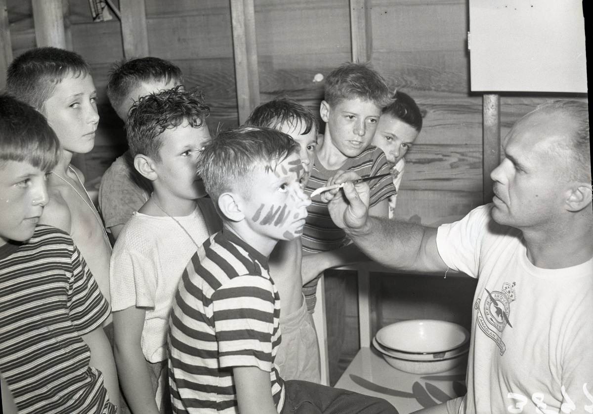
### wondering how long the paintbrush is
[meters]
0.16 m.

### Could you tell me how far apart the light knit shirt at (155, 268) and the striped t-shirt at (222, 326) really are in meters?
0.38 m.

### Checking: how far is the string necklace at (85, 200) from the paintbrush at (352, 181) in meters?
0.60 m.

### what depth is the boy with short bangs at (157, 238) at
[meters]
1.97 m.

